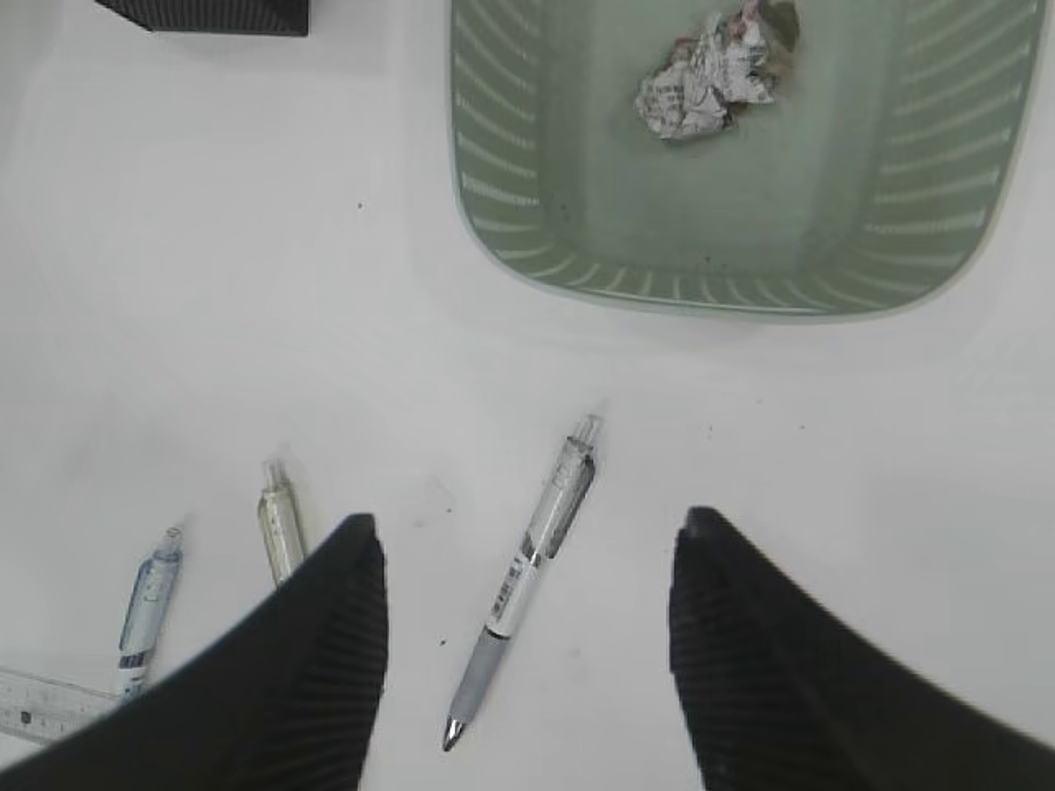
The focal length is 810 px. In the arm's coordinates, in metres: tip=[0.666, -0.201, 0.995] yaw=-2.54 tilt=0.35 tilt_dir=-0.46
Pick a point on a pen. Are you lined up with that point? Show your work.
Pen: at (572, 473)
Where the gripper would land: (601, 364)
Error right in the picture: about -0.009 m
Error up in the picture: about -0.042 m
Picture right, in the arm's axes = (cos(yaw), sin(yaw)) = (cos(-2.54), sin(-2.54)) = (-0.824, -0.566)
Picture up, in the arm's axes = (-sin(yaw), cos(yaw)) = (0.566, -0.824)
Move = error right * picture right + error up * picture up = -0.009 * (-0.824, -0.566) + (-0.042) * (0.566, -0.824) = (-0.016, 0.040) m
New position = tip + move = (0.666, -0.201) + (-0.016, 0.040) = (0.650, -0.161) m
Length of the move = sqrt((-0.016)^2 + 0.040^2) = 0.043 m
Lined up (within 0.02 m)? 0.043 >= 0.02, so no
